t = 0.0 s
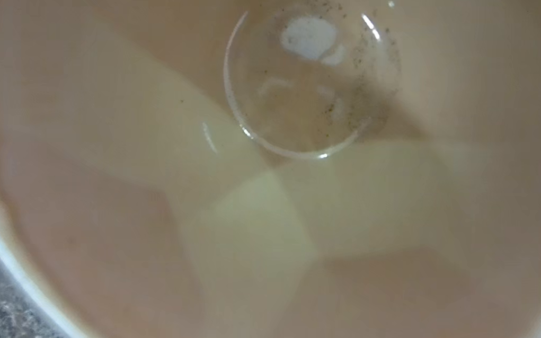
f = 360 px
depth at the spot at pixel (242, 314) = 2.4 inches.
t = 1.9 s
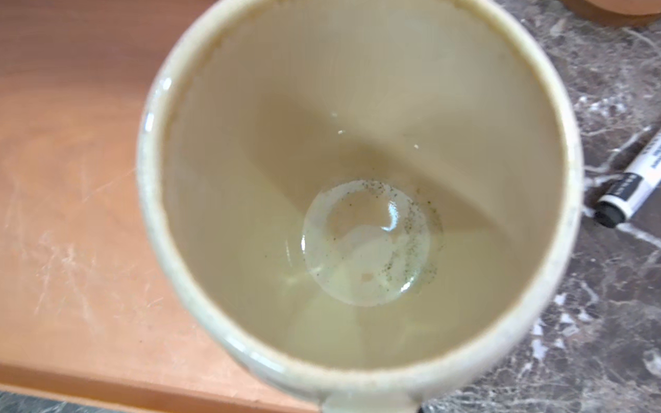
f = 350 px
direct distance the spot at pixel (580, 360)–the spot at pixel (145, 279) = 9.7 inches.
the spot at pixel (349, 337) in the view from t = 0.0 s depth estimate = 2.3 inches.
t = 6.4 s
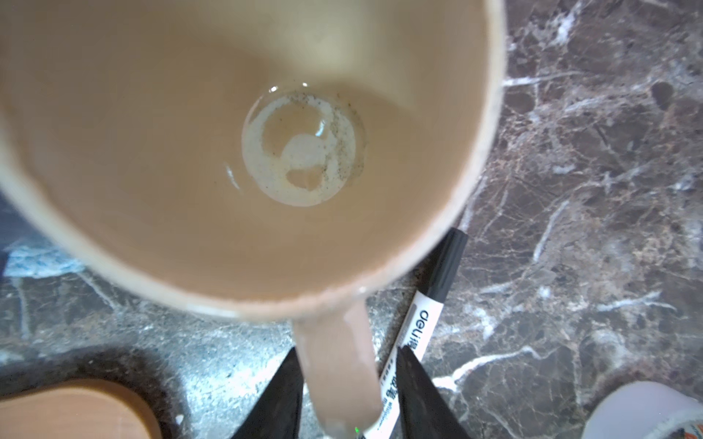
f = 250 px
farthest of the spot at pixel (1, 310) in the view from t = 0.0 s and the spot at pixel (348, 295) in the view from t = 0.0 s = The spot at pixel (1, 310) in the view from t = 0.0 s.
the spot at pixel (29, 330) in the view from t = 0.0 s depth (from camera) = 6.4 inches.
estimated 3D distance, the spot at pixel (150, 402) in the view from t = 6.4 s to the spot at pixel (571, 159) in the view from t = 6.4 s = 10.9 inches.
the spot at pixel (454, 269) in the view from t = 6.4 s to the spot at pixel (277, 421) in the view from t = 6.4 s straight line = 4.2 inches.
